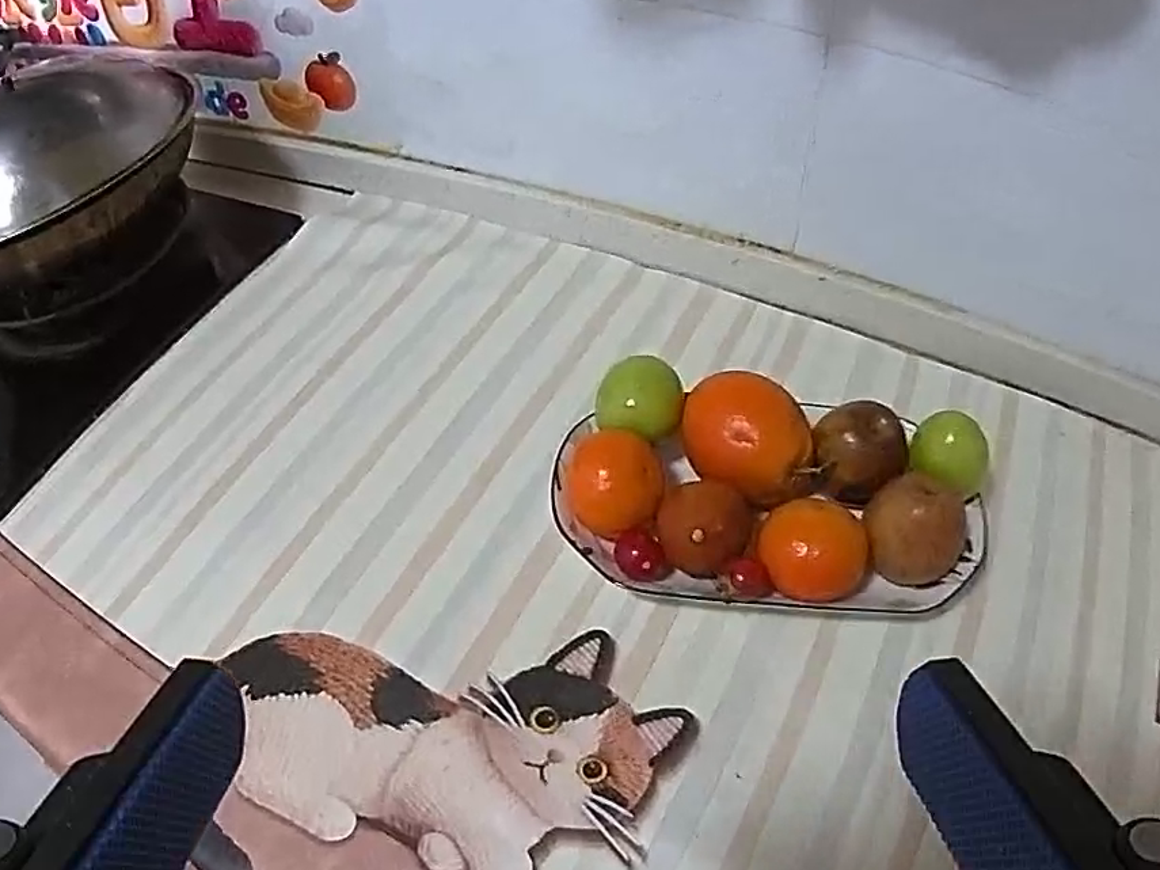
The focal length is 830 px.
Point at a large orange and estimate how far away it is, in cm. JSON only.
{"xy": [745, 432], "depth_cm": 47.5}
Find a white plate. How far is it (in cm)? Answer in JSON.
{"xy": [881, 597], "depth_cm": 46.5}
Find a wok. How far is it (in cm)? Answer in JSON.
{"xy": [44, 168], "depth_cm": 52.9}
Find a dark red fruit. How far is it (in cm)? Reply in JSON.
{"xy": [639, 555], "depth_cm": 46.0}
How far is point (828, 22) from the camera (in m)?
0.49
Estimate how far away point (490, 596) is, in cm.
48.8
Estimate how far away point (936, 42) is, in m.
0.46
